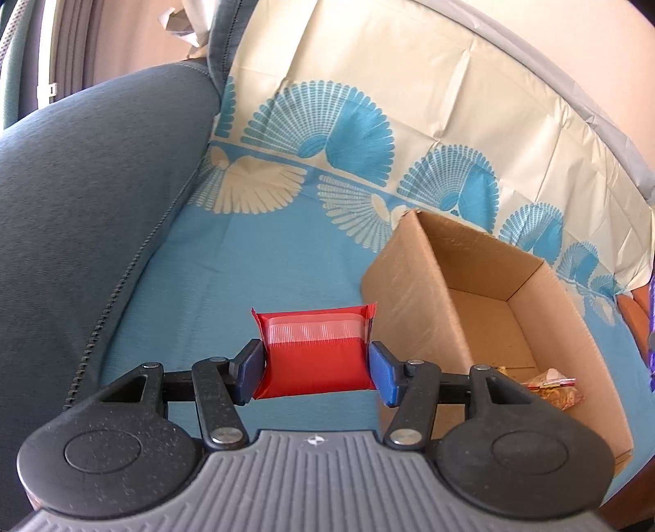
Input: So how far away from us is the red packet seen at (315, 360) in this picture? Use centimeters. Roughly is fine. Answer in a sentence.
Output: Along the camera's viewing axis, the red packet seen at (315, 360) is 14 cm out.
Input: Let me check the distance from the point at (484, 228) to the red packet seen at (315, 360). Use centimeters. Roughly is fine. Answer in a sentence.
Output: The distance of the point at (484, 228) from the red packet seen at (315, 360) is about 63 cm.
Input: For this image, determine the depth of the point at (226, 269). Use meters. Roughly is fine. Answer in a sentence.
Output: Along the camera's viewing axis, the point at (226, 269) is 0.35 m out.
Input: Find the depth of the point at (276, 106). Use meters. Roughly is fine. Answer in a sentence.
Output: Measured from the camera, the point at (276, 106) is 0.46 m away.
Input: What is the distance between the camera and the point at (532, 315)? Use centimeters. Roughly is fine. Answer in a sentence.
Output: From the viewpoint of this photo, the point at (532, 315) is 40 cm away.
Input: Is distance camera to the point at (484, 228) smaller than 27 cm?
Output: No.
